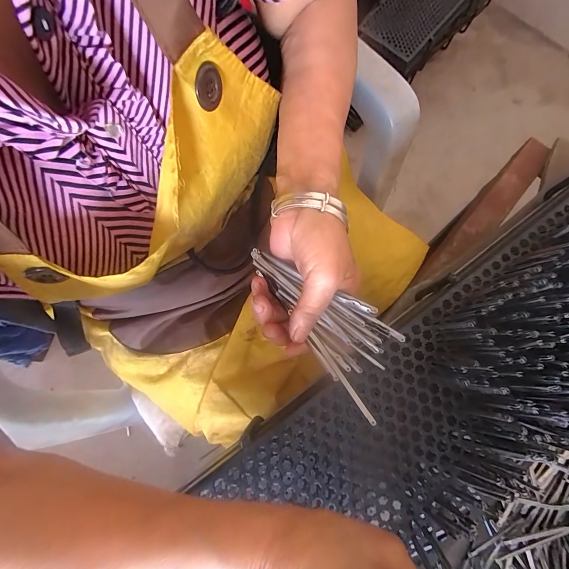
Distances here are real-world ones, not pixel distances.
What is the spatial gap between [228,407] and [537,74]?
1.428 meters

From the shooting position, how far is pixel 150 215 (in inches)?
10.14

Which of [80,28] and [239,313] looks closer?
[80,28]

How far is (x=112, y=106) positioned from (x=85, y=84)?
17 mm

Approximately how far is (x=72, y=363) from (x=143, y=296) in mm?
665

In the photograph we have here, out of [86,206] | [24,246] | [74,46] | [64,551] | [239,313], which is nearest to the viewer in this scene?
[64,551]

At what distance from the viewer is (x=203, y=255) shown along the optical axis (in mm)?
315

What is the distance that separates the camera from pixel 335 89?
0.245 m

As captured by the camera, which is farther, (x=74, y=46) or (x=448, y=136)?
(x=448, y=136)

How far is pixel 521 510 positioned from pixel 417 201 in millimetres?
835

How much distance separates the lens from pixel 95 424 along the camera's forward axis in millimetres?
358

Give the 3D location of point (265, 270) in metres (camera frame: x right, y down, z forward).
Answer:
(-0.014, -0.010, 0.249)

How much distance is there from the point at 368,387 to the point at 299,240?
0.415 feet

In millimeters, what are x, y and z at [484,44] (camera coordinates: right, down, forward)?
(684, -811, 1027)

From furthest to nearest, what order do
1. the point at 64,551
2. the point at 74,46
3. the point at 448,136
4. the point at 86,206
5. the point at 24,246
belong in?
the point at 448,136 > the point at 86,206 > the point at 24,246 > the point at 74,46 > the point at 64,551

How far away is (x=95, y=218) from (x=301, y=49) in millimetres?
207

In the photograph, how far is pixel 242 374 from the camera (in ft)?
1.129

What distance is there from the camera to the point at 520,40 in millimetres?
1043

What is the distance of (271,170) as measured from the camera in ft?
1.153

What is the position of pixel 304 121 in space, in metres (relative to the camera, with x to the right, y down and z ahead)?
(0.017, -0.126, 0.244)

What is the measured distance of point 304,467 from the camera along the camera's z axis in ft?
0.707

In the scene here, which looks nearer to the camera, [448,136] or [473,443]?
[473,443]

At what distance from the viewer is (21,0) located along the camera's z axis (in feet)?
0.466
